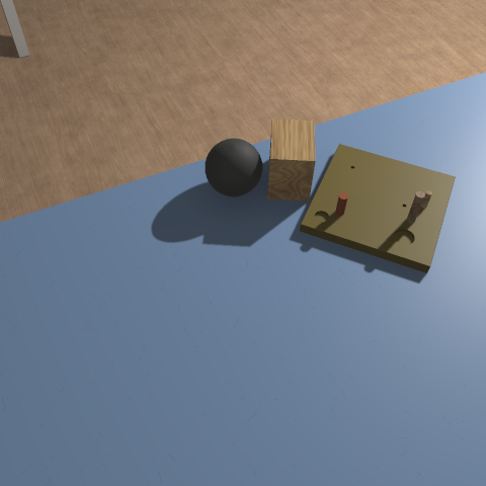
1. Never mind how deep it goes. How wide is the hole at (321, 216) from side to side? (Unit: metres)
0.017
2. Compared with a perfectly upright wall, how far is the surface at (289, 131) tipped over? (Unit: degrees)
90
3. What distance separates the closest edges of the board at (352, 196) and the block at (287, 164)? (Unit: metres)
0.005
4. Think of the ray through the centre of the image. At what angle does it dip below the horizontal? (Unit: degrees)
52
